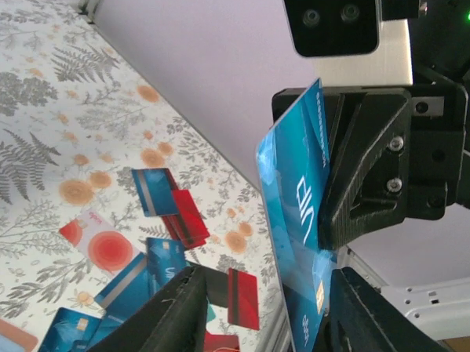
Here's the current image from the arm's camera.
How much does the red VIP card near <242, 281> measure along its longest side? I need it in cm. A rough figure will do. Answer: Approx. 8 cm.
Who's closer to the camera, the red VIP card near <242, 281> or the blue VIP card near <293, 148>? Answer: The blue VIP card.
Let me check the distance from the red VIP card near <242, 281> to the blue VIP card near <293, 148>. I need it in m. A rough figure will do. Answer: Approx. 0.46 m.
